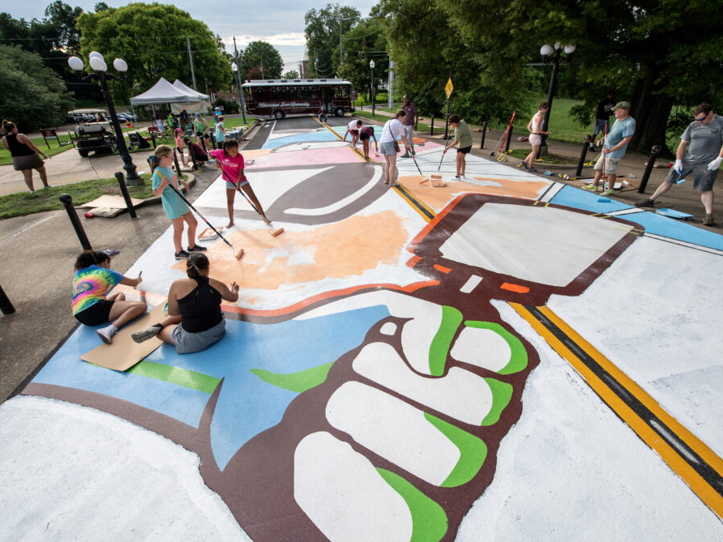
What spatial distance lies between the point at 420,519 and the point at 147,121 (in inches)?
1993

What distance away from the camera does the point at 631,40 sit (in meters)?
11.9

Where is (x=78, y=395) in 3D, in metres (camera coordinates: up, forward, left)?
(-1.20, 3.37, 2.72)

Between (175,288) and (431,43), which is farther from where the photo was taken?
(431,43)

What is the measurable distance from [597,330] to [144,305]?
17.7 ft

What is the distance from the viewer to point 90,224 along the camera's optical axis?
25.3ft

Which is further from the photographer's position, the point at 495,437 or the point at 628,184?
the point at 628,184

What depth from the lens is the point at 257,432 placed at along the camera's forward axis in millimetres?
2898

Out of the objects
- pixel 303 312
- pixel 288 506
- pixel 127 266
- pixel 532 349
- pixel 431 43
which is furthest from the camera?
pixel 431 43

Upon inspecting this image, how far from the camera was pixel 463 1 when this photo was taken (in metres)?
12.5

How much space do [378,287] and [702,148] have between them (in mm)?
6423

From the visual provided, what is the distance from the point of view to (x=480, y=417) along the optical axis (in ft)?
9.52

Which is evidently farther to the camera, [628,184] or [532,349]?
[628,184]

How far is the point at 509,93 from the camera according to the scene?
1575 cm

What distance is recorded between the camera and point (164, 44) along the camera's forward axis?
4236 centimetres

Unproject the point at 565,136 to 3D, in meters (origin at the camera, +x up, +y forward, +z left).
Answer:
(8.65, 21.99, -13.13)

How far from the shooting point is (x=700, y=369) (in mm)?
3219

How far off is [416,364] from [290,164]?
10533 mm

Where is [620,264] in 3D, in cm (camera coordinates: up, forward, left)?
(9, 503, -382)

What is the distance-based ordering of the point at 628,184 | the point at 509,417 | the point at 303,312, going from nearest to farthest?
the point at 509,417, the point at 303,312, the point at 628,184

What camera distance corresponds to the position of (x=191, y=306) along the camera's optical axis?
3.57 meters

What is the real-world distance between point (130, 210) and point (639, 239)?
1016cm

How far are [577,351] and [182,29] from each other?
5652cm
